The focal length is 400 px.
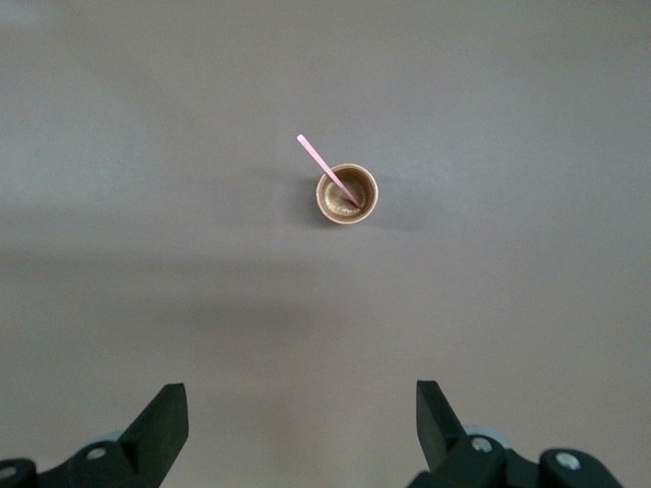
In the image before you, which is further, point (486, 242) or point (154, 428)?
point (486, 242)

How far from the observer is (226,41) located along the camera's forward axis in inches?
24.68

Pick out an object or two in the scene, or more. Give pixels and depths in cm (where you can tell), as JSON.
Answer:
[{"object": "brown cup", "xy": [348, 193], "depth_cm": 59.6}, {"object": "pink chopstick", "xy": [322, 165]}]

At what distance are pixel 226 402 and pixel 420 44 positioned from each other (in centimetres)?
68.0

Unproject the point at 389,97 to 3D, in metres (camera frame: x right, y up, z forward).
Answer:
(0.097, 0.237, 0.625)

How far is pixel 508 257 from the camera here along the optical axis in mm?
644

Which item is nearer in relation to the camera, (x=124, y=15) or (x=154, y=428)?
(x=154, y=428)

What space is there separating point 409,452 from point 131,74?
795mm

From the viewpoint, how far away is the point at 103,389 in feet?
2.292

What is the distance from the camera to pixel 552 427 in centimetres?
67.0

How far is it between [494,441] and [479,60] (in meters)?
0.642

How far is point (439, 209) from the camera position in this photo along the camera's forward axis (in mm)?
640

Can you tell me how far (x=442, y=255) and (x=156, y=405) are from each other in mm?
574

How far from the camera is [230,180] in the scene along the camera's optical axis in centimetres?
65.0

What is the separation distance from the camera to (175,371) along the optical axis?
2.260 feet

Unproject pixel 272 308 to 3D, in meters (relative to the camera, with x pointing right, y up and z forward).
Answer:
(-0.095, -0.107, 0.670)

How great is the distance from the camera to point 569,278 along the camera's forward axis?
642 mm
